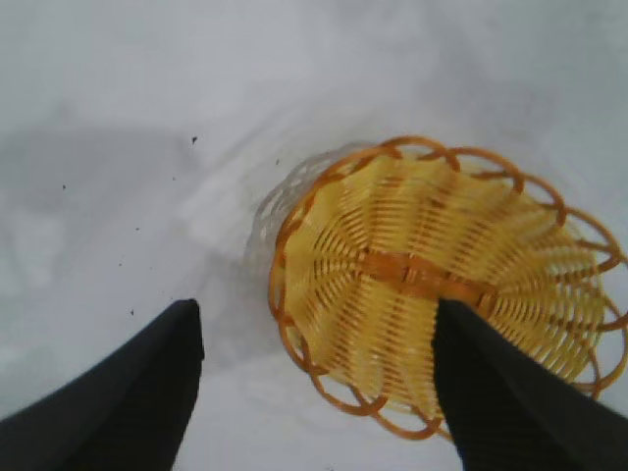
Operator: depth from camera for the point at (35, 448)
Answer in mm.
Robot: Roughly 63mm from the viewpoint.
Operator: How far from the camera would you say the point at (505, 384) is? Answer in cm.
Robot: Close to 8.4cm.
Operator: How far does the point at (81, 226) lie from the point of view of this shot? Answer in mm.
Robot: It's about 221mm away.
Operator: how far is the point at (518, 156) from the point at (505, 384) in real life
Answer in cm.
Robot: Around 20.2cm.
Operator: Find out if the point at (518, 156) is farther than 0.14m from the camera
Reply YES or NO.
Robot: YES
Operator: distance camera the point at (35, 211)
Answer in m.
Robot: Its depth is about 0.217m.
